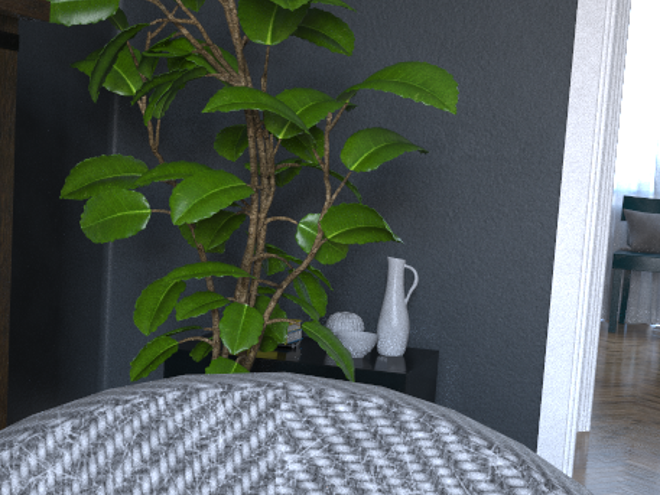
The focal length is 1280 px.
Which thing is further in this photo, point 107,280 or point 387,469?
point 107,280

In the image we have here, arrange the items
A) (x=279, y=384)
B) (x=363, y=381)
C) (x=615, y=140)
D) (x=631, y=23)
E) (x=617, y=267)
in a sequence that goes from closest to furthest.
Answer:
(x=279, y=384), (x=363, y=381), (x=615, y=140), (x=617, y=267), (x=631, y=23)

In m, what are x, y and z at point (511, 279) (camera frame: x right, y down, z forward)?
(0.52, 0.09, 3.65)

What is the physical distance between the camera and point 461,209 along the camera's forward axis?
3672mm

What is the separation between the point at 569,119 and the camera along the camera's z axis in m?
3.54

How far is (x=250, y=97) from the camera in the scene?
254 cm

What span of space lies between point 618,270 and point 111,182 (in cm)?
493

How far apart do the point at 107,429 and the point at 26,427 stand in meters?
0.04

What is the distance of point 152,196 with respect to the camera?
3914 millimetres

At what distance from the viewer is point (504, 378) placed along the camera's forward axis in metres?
3.66

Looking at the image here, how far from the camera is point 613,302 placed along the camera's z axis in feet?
24.4

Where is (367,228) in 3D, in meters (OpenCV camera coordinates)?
(0.08, -0.04, 2.55)

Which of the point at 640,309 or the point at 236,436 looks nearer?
the point at 236,436

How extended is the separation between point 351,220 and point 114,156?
681mm

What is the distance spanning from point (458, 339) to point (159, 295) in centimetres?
111

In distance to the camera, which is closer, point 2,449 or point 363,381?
point 2,449

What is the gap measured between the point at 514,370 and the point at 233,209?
96 cm

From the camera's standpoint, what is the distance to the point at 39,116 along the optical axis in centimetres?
350

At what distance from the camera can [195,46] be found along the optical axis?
272 cm

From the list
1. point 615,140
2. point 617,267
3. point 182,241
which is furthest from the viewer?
point 617,267

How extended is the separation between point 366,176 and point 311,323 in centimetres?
115

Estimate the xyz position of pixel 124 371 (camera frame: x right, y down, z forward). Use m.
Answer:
(-0.63, 0.38, 3.97)

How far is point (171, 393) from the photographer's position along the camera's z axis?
23.6 inches
